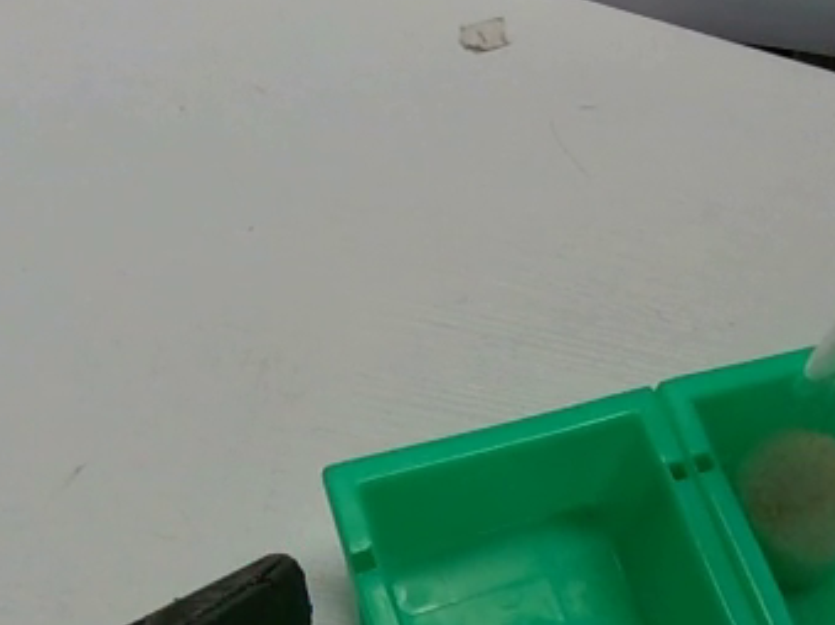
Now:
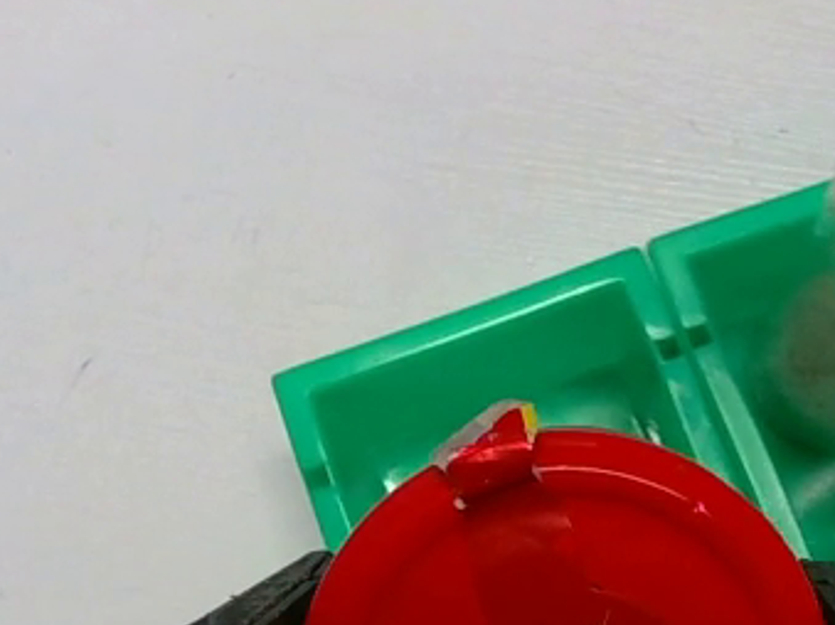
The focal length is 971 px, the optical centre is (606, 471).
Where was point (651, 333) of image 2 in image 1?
[663, 458]
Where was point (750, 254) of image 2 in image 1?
[735, 402]
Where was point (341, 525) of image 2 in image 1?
[382, 602]
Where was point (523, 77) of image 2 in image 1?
[513, 260]
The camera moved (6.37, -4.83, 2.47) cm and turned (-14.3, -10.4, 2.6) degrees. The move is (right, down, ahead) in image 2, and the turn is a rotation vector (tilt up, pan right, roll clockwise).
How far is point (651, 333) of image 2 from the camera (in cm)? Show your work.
In image 1: (663, 458)
Lens distortion: small
With the camera's turn undone = (663, 458) rotated by (14.3, 10.4, -2.6) degrees = (844, 198)
Parallax in x = 844 - 651 = 193 px
Pixels from centre = 844 - 606 = 238 px
Depth = (focal length * move right - pixels from centre * move ahead) / parallax = (971 * 6.37 - 238 * 2.47) / 193 = (6185.27 - 587.86) / 193 = 5597.41 / 193 = 29.0 cm
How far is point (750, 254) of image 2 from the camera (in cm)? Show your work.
In image 1: (735, 402)
Lens distortion: small
With the camera's turn undone = (735, 402) rotated by (14.3, 10.4, -2.6) degrees = (924, 129)
Parallax in x = 924 - 750 = 174 px
Pixels from centre = 924 - 606 = 318 px
Depth = (focal length * move right - pixels from centre * move ahead) / parallax = (971 * 6.37 - 318 * 2.47) / 174 = (6185.27 - 785.46) / 174 = 5399.81 / 174 = 31.0 cm
